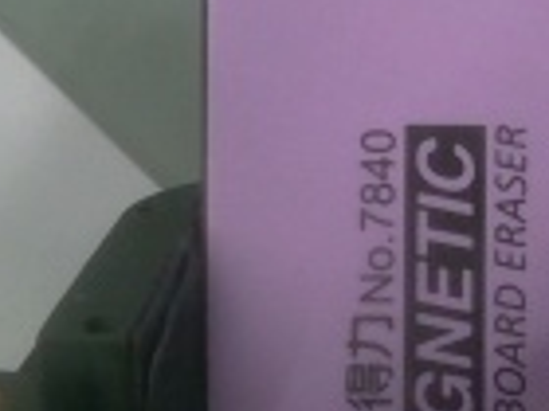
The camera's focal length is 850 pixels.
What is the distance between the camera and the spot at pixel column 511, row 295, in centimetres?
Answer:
Roughly 8.0 cm
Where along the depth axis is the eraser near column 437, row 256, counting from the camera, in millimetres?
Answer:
Roughly 80 mm
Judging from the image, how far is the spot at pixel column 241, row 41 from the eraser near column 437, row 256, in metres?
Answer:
Roughly 0.028 m
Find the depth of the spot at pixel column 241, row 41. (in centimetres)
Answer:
Roughly 8.3 cm
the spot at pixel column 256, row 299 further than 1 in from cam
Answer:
Yes
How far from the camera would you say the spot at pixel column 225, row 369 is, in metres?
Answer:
Roughly 0.082 m
